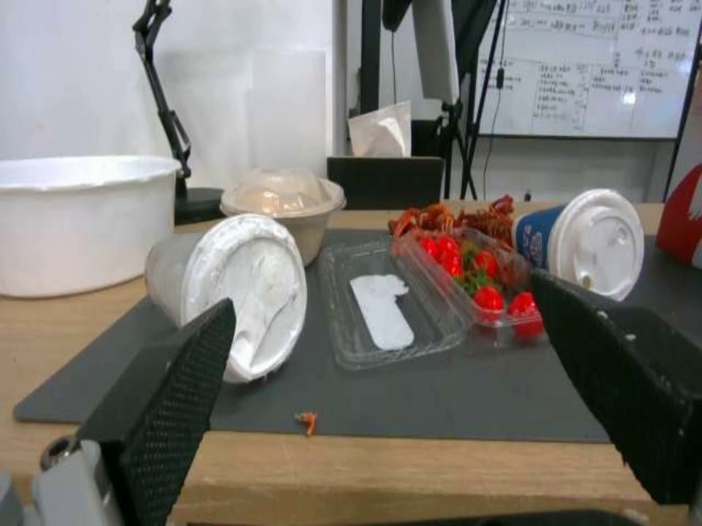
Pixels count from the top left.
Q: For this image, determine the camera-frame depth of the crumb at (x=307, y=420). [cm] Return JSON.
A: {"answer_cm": 21.0}
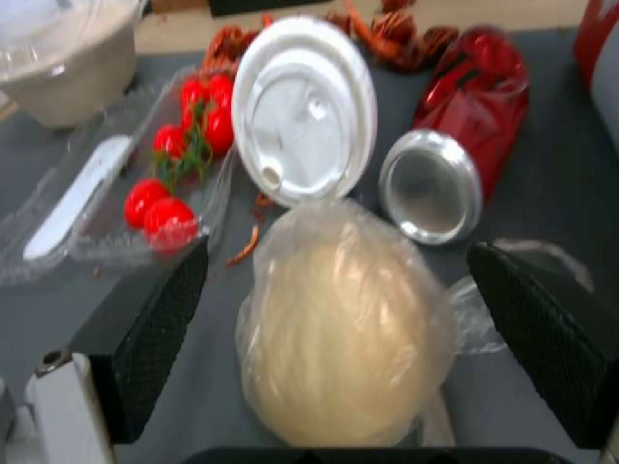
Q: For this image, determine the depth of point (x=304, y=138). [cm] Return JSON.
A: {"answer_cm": 19.2}
